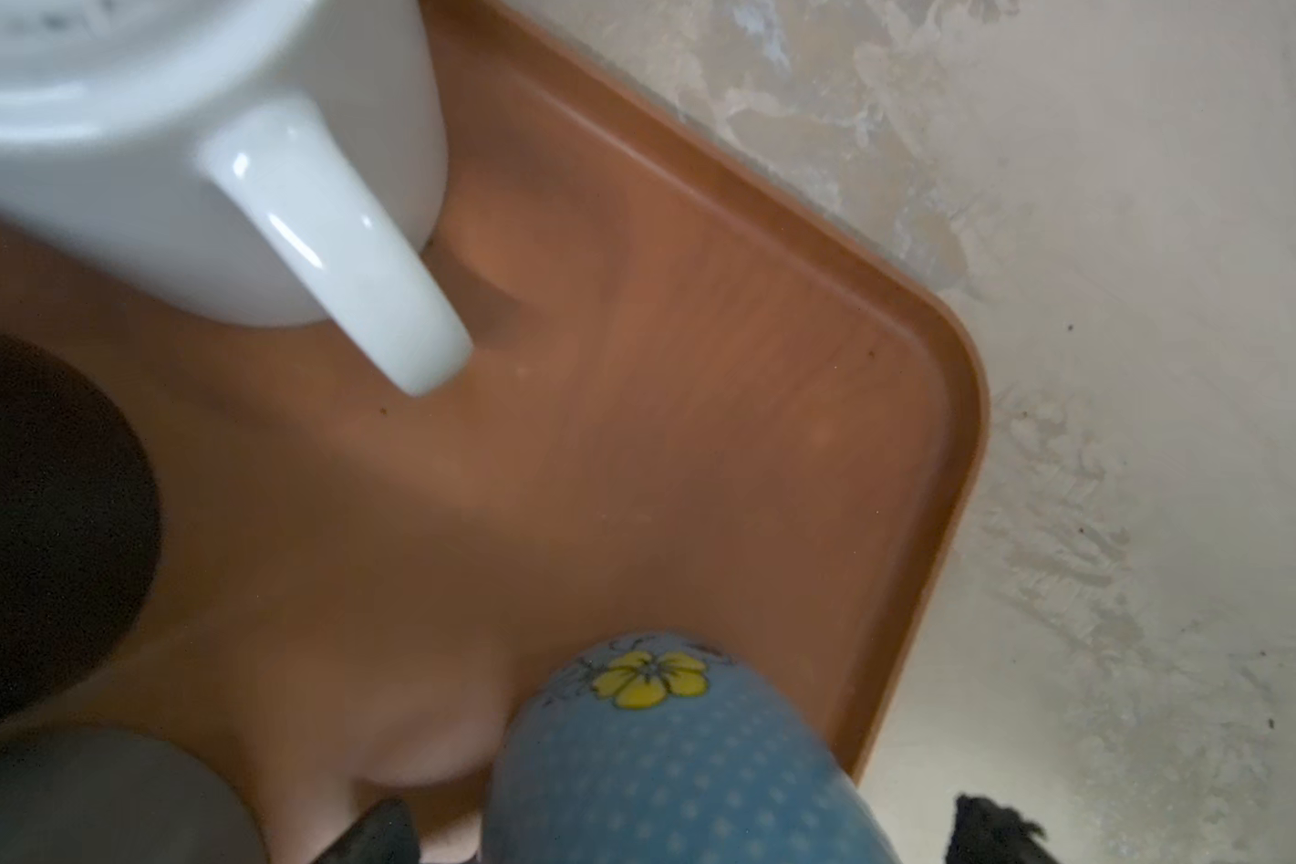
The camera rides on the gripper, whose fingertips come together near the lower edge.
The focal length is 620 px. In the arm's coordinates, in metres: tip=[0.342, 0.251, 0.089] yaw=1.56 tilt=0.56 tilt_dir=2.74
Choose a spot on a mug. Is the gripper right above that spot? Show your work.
Mug: pixel (175, 109)
Where the gripper would land: (678, 844)
Offset right in the picture ≈ -0.063 m
Offset up in the picture ≈ 0.092 m
Picture right, in the arm's axes = (cos(yaw), sin(yaw)) = (cos(1.56), sin(1.56)) = (0.011, 1.000)
Picture up, in the arm's axes = (-sin(yaw), cos(yaw)) = (-1.000, 0.011)
Move = offset right × picture right + offset up × picture up = -0.063 × (0.011, 1.000) + 0.092 × (-1.000, 0.011) = (-0.093, -0.062) m
Goal = tip + move = (0.342, 0.251) + (-0.093, -0.062) = (0.249, 0.189) m
Length of the move = √((-0.093)² + (-0.062)²) = 0.112 m
Lined up (within 0.02 m)? 0.112 ≥ 0.02, so no
